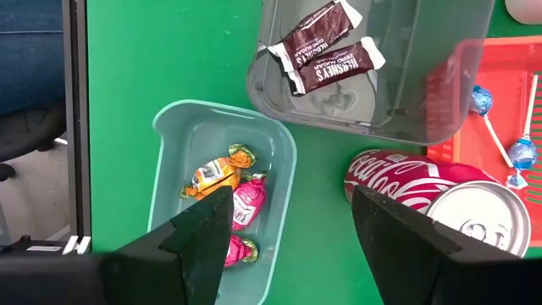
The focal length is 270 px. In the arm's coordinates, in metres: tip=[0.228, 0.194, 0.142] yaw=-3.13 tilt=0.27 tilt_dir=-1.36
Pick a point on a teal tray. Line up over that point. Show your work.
Teal tray: pixel (169, 139)
Where the gripper would land: (291, 166)
Gap right in the picture: about -0.097 m
Gap up in the picture: about 0.017 m
Picture right, in the arm's axes = (cos(yaw), sin(yaw)) = (cos(-3.13), sin(-3.13)) = (-1.000, -0.012)
Picture up, in the arm's axes = (-sin(yaw), cos(yaw)) = (0.012, -1.000)
Move = gap right * picture right + gap up * picture up = -0.097 * (-1.000, -0.012) + 0.017 * (0.012, -1.000) = (0.097, -0.016) m
Target = tip + move = (0.228, 0.194) + (0.097, -0.016) = (0.325, 0.178) m
Length of the move = sqrt(0.097^2 + (-0.016)^2) = 0.098 m
Lined up before moving (within 0.02 m)? 0.098 >= 0.02, so no
